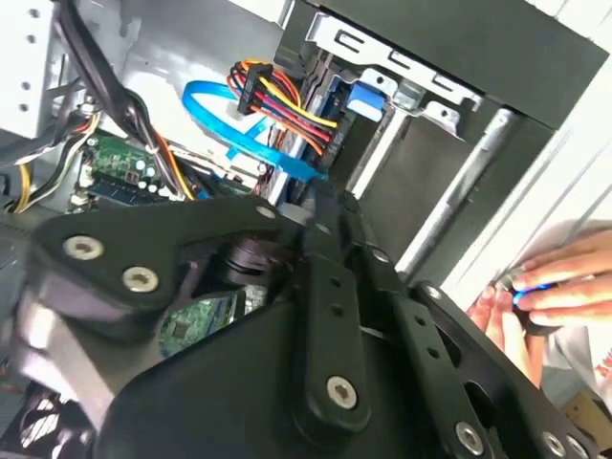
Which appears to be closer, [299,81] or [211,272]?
[211,272]

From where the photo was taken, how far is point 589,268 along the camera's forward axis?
1.195 feet

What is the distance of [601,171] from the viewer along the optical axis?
374 mm

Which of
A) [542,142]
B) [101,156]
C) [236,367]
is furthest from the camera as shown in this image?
[101,156]

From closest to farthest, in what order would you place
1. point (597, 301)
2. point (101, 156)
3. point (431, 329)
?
1. point (431, 329)
2. point (101, 156)
3. point (597, 301)

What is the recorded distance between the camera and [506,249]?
413mm

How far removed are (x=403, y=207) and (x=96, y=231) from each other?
0.229 meters

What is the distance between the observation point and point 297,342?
74mm

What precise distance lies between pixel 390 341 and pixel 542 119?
0.453ft

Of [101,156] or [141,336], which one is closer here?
[141,336]

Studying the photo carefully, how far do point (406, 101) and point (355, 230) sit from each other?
0.264 feet

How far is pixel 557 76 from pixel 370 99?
79 mm

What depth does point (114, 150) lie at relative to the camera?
0.324 m

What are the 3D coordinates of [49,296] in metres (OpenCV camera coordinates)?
(-0.044, 0.012, 0.065)

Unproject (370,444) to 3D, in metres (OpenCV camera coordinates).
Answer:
(0.011, 0.037, 0.064)

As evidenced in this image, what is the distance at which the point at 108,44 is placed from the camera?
24.7 cm

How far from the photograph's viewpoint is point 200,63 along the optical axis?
31.0 centimetres

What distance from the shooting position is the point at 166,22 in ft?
0.965

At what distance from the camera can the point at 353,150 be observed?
19.3cm

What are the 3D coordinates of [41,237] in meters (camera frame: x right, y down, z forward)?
(-0.046, 0.002, 0.066)

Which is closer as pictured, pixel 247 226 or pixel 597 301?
pixel 247 226

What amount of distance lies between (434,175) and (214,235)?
0.603ft

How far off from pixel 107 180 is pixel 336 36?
10.13 inches
